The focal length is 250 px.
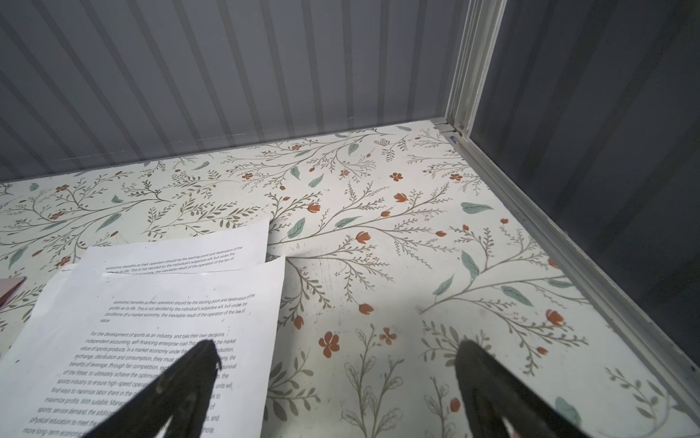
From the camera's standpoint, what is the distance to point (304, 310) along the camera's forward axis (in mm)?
213

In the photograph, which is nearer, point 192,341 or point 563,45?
point 192,341

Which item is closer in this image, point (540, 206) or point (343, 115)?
point (540, 206)

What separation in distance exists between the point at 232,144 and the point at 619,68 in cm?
51.1

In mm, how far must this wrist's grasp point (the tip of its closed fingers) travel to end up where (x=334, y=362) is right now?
104

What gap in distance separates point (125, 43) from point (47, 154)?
26.7 centimetres

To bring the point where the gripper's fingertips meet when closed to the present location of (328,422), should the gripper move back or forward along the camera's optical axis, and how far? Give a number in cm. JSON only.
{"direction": "forward", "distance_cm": 6.5}

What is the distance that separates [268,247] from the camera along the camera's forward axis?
0.872ft

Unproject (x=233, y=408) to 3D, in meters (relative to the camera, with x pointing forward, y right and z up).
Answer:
(0.168, -0.071, -0.125)

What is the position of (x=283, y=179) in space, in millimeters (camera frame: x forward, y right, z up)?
(348, -77, 45)

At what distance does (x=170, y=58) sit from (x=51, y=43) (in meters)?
0.15

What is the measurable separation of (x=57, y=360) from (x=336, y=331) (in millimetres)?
229

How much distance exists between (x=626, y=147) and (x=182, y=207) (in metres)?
0.48

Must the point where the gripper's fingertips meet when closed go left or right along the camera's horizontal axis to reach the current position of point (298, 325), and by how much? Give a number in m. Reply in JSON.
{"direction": "left", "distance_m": 0.032}

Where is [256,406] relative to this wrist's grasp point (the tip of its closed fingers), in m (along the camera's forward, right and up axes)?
(0.074, -0.055, -0.074)

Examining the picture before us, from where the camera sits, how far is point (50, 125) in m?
0.41

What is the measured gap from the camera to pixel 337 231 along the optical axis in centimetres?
27.2

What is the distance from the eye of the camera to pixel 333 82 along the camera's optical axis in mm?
414

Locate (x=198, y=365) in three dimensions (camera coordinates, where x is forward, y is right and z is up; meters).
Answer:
(0.084, -0.047, -0.048)

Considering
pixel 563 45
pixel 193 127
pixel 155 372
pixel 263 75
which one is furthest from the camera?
pixel 193 127

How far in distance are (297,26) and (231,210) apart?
266mm

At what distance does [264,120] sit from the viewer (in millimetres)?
442

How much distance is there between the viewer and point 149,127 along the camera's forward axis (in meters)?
0.43

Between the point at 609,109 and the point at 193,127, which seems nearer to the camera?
the point at 609,109

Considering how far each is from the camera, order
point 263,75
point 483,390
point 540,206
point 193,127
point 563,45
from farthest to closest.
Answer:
point 193,127 > point 263,75 > point 540,206 > point 563,45 > point 483,390

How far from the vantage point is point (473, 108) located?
43.0 centimetres

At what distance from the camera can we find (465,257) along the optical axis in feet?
0.76
